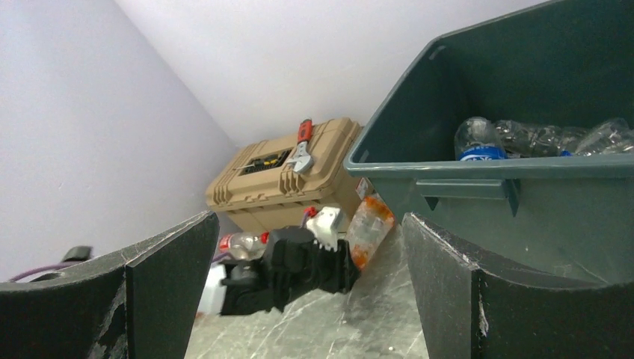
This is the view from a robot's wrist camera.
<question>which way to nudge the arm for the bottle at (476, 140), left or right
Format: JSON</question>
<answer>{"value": "right"}</answer>
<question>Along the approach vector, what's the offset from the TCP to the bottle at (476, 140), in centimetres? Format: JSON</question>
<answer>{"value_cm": 25.3}</answer>
